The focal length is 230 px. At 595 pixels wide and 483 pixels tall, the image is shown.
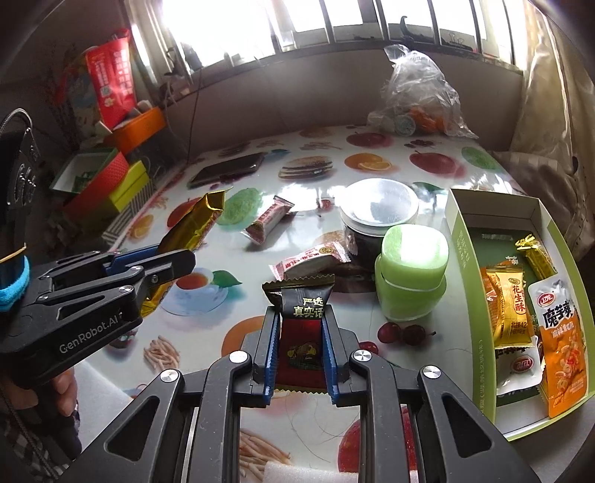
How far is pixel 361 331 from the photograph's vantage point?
172 mm

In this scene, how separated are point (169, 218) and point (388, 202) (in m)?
0.377

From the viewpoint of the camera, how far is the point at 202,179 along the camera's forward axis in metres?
0.442

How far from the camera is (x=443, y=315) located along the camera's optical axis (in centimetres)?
15.9

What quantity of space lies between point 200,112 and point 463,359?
756mm

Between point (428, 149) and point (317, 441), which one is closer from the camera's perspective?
point (317, 441)

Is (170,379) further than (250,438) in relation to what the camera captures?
No

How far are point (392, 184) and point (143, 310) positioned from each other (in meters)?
0.230

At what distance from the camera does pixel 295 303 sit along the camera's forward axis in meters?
0.109

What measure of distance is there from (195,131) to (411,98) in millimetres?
580

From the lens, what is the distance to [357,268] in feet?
0.701

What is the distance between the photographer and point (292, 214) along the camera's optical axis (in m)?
0.294

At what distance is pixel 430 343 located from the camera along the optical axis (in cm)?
14.8

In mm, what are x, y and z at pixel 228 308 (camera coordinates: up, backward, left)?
(-55, -217, 68)

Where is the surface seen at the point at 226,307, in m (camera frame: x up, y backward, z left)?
(-0.054, -0.219, 0.070)

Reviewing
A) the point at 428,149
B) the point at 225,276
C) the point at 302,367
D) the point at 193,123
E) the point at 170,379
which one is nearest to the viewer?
the point at 170,379

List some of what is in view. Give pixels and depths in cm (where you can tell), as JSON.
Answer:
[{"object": "plastic bag", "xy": [416, 97], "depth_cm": 32.7}, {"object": "green lidded container", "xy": [411, 275], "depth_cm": 12.8}, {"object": "green snack box", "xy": [468, 268], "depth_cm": 15.7}, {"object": "phone", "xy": [227, 169], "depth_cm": 43.5}, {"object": "dark-filled clear jar", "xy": [378, 207]}, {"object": "gold bar", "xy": [193, 222], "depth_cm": 15.7}]

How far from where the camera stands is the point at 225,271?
0.252 meters
